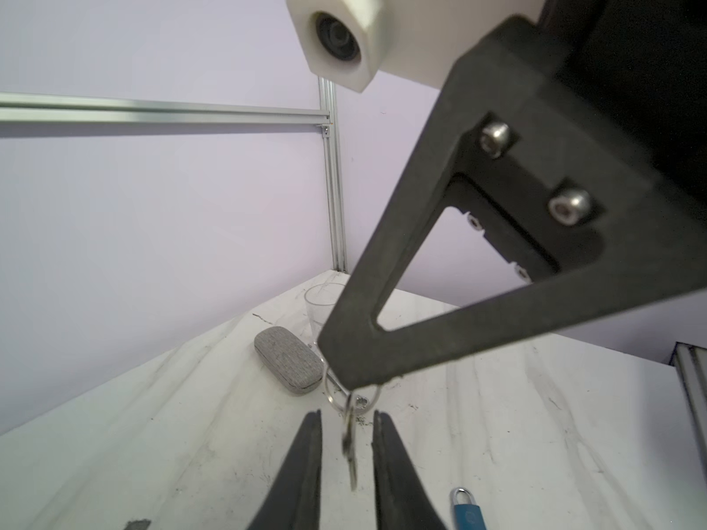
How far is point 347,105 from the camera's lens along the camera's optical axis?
2.443 ft

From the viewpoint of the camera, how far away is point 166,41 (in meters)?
0.479

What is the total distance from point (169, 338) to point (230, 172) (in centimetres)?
32.8

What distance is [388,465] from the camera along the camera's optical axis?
0.234 feet

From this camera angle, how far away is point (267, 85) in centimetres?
63.3

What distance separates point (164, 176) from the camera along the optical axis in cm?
52.0

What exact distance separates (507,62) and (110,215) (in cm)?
58.7

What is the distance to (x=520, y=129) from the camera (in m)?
0.066

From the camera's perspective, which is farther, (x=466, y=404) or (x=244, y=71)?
(x=244, y=71)

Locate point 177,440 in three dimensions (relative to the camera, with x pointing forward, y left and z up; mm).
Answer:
(381, 225, -209)

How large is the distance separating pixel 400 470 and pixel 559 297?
5.0cm

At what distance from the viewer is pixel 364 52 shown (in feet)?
0.343

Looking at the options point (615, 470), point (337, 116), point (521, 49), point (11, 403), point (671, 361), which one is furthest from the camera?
point (337, 116)

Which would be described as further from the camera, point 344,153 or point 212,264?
point 344,153

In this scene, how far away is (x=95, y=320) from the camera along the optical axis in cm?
48.0

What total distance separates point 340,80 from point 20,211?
52.3cm

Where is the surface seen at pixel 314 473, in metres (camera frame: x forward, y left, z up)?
(0.070, 0.009, -0.045)

